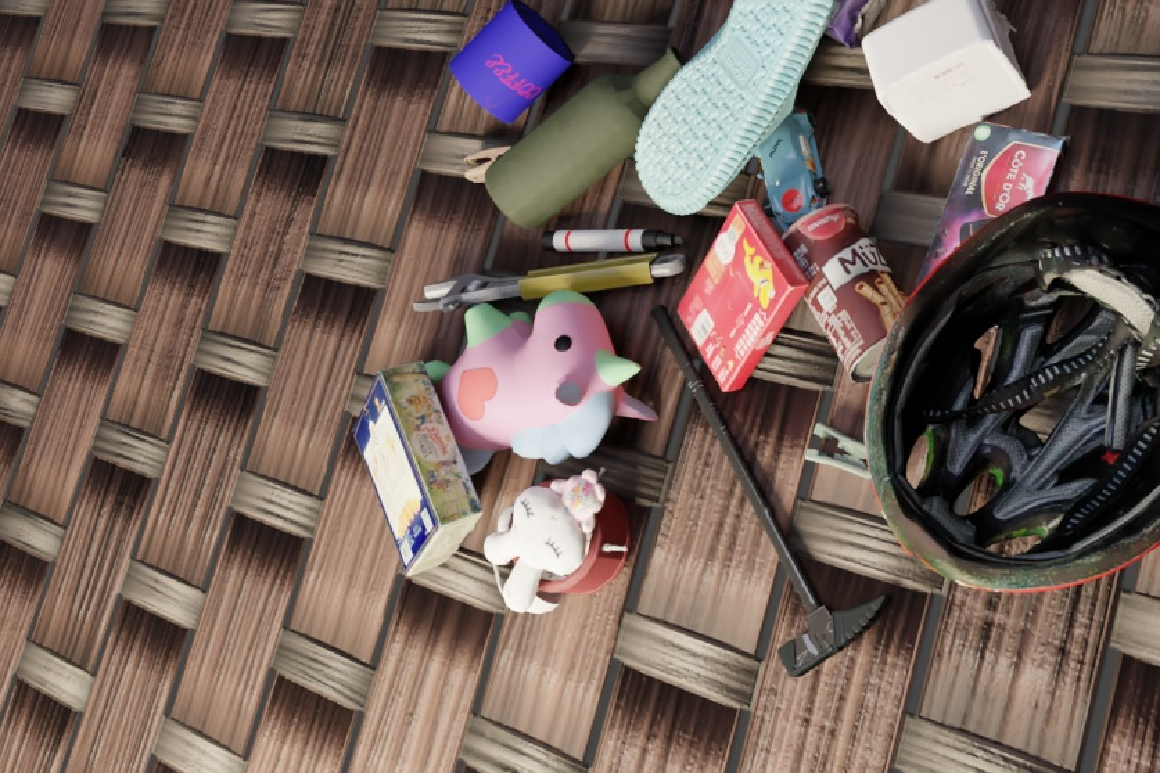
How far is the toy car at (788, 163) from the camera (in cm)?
104.2
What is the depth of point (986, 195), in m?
0.941
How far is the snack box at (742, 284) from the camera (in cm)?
99.8
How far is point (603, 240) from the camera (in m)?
1.105
